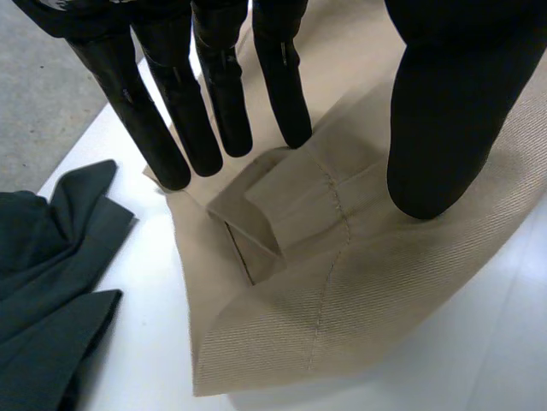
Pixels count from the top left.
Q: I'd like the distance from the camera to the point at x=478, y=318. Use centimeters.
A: 11.1 centimeters
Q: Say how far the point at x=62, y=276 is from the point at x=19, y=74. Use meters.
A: 0.344 meters
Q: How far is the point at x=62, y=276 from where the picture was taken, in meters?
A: 0.238 meters
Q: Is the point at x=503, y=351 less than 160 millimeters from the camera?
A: yes
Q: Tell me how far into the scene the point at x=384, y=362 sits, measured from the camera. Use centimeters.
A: 11.8 centimeters
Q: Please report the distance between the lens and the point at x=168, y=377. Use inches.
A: 6.4 inches
